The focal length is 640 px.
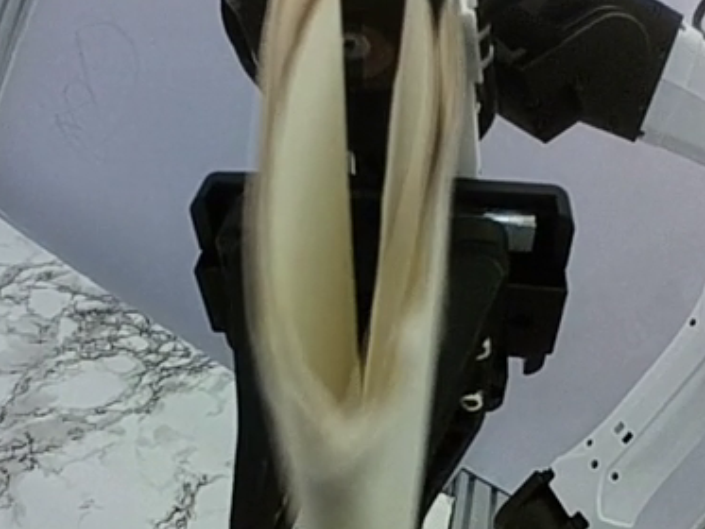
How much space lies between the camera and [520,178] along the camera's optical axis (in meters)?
0.61

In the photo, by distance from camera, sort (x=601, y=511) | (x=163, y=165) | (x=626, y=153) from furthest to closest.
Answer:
(x=163, y=165)
(x=626, y=153)
(x=601, y=511)

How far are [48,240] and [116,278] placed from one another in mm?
111

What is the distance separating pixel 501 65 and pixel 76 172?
2.025 ft

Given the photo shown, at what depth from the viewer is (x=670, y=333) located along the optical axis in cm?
58.7

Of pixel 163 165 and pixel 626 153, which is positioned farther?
pixel 163 165

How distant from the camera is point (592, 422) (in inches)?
24.71

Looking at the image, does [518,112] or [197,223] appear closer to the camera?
[197,223]

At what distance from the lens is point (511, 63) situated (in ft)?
0.72

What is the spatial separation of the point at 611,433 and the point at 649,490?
49mm

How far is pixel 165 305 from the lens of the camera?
71.0 centimetres

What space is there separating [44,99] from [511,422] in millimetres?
657

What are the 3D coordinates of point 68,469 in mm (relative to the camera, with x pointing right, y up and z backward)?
(-205, -146, -414)

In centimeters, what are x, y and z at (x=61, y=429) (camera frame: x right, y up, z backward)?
(-22.3, -12.4, -44.2)

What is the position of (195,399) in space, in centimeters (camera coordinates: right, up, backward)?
(-14.3, -12.2, -56.2)

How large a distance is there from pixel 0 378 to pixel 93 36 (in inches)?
16.16

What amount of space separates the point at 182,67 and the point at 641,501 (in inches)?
23.34

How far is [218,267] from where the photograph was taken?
15.4 cm

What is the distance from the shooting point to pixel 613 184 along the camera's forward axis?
1.876 ft

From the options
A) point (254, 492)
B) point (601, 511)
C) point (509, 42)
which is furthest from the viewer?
point (601, 511)

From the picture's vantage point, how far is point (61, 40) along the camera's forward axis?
675 millimetres

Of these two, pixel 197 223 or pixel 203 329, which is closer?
pixel 197 223

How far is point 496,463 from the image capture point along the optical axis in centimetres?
66.7
